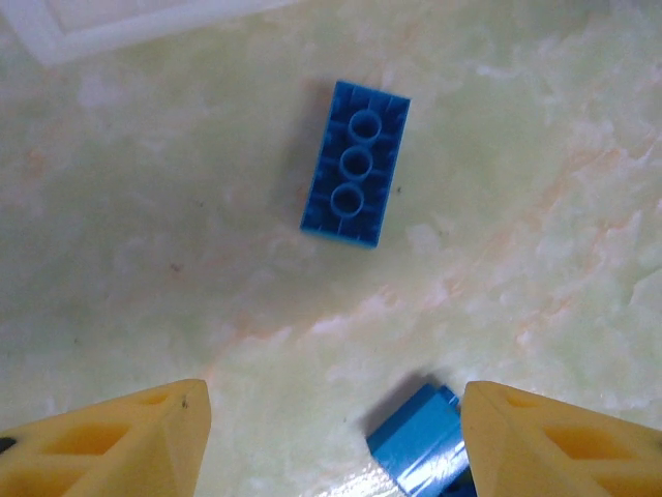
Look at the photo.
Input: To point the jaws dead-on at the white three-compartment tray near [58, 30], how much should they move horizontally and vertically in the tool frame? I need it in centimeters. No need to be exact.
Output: left by 10 / up by 7
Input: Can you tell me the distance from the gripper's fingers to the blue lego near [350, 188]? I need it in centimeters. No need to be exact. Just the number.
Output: 9
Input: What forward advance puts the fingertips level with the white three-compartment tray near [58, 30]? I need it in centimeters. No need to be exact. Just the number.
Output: 10
